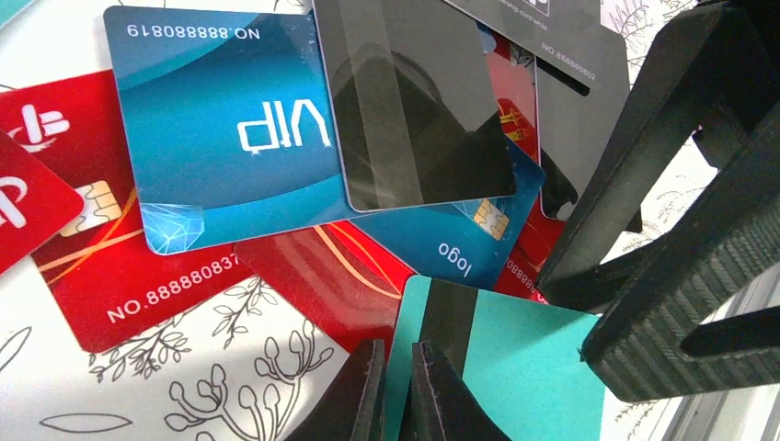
If the photo were flipped horizontally, which side would the red card at pixel (122, 287) be on, right or left?
[1] right
[2] left
=> [1] right
Which of the gripper's sides, left or right, faces away from the red card at pixel (122, 287) from the wrist camera's view?
[1] left
[2] right
=> [2] right
Seen from the reverse side of a transparent slide of this photo, which side of the blue diamond-print card at pixel (220, 73) is the blue VIP card at pixel (453, 239) on: left or right?
[1] right
[2] left
=> [2] left
If this image were shown on a transparent display and viewed from its back, is the blue VIP card at pixel (453, 239) to the left or right of the blue diamond-print card at pixel (220, 73)?
[1] left
[2] right
=> [1] left
A curtain is lowered over the photo from its top edge. Which of the blue diamond-print card at pixel (220, 73) or the red card at pixel (122, 287) gets covered first?
[1] the red card
[2] the blue diamond-print card
=> [2] the blue diamond-print card
